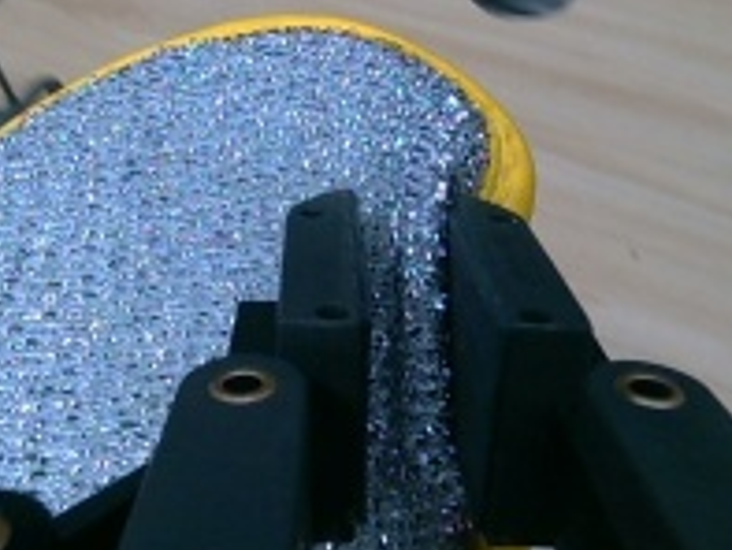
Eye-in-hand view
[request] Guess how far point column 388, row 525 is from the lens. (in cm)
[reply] Approximately 8.5 cm.
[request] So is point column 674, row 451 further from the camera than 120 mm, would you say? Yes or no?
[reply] No
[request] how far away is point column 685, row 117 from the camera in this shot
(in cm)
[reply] It's 31.2 cm away.
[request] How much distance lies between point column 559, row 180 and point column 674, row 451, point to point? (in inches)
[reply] About 9.6 in apart.
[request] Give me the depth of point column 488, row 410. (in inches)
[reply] Looks like 3.1 in.
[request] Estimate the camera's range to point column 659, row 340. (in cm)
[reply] 25.5 cm, roughly.
